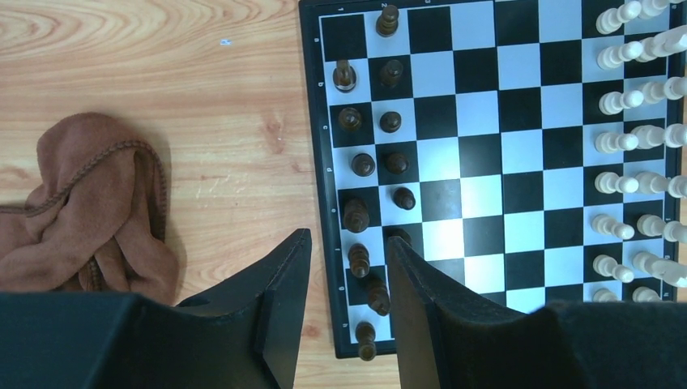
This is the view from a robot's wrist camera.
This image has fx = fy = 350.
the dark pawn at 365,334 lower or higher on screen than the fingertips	Lower.
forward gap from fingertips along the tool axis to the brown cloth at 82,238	49 millimeters.
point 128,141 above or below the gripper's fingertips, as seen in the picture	Above.
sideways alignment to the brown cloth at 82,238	188 millimeters left.
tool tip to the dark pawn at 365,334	153 millimeters.
